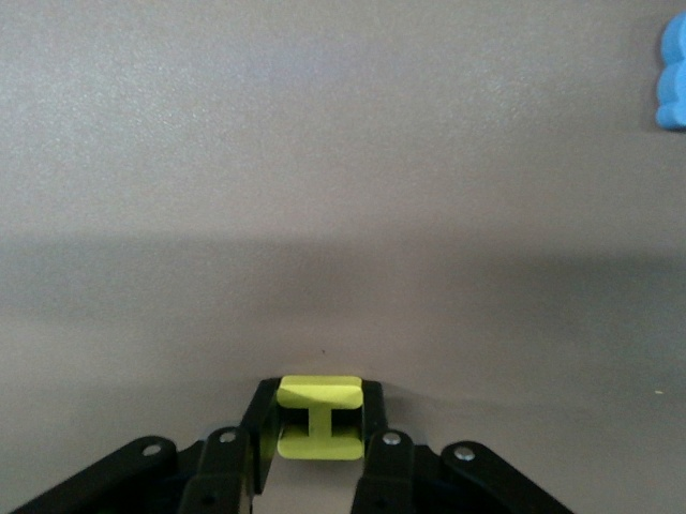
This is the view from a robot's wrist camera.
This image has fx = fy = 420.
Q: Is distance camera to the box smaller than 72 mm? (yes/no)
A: This photo doesn't show any box.
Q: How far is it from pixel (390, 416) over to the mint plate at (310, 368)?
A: This image doesn't seem to have a mint plate in it.
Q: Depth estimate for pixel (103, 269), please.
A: 149 mm
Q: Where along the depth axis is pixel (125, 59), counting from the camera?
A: 137 mm
